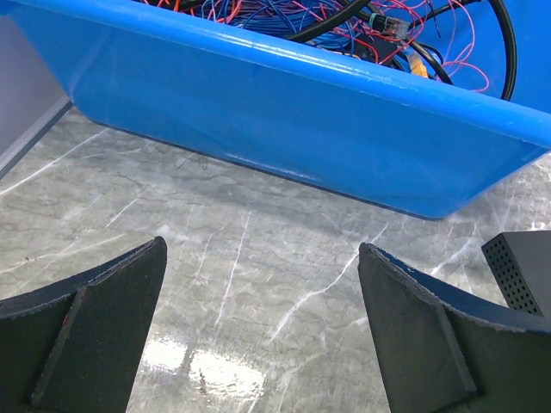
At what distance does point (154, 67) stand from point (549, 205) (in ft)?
1.122

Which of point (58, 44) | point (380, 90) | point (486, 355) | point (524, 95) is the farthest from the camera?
point (524, 95)

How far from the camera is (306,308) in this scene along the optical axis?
0.729 ft

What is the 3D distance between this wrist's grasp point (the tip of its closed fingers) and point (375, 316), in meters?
0.055

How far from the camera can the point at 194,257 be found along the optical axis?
233mm

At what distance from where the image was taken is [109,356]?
100 mm

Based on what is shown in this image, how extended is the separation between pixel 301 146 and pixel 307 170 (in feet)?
0.099

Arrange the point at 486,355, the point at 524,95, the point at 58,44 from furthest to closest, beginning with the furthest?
the point at 524,95
the point at 58,44
the point at 486,355

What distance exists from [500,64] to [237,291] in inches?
11.72

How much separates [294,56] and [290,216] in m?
0.126

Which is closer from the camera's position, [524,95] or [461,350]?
[461,350]

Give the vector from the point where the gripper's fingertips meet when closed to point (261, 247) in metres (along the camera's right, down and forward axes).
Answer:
(-0.003, 0.010, 0.094)

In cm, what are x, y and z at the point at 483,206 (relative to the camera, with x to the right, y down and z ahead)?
(18.0, -0.2, 28.7)

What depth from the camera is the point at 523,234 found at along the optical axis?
9.60 inches

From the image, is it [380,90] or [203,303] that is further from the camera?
[203,303]

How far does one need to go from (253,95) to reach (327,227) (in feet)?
0.375

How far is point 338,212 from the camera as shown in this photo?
267mm

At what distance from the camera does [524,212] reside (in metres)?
0.289

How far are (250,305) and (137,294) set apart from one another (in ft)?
0.359

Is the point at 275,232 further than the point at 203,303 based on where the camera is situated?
Yes

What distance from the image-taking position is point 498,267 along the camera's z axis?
0.246 meters

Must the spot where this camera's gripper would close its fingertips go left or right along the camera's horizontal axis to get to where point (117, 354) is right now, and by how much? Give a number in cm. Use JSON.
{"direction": "left", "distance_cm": 4.3}

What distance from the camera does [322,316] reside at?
0.220m

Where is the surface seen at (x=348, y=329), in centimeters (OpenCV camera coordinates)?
(4.8, 7.8, 21.7)

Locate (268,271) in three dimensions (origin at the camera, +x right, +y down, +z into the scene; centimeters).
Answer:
(-0.4, 4.3, 23.3)

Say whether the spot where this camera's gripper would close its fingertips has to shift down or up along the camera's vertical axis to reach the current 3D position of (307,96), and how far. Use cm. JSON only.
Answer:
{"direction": "up", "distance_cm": 8.0}

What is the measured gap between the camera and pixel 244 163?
0.276m
